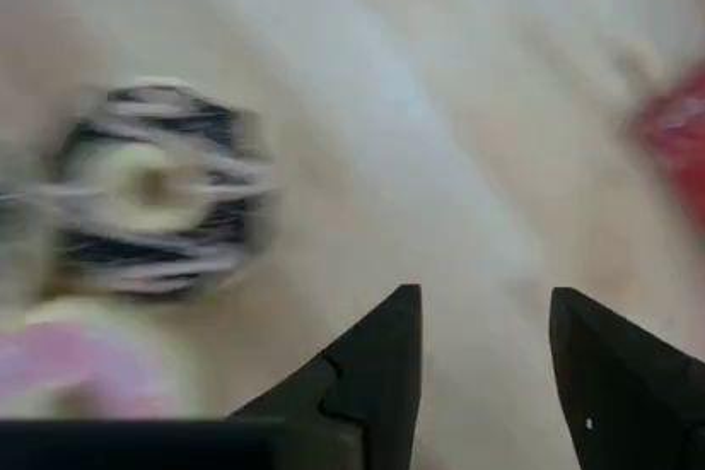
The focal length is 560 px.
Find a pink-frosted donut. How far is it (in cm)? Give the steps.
Pixel: (84, 354)
Edge pixels: (69, 298), (69, 393)
Size in the image = 393 − 298 = 95 px
Real size ≈ 3.3 cm
Depth = focal length × real size ÷ size in the image = 560 × 3.3 ÷ 95 = 19.5 cm
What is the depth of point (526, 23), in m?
0.24
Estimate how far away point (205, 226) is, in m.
0.19
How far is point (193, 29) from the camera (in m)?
0.21
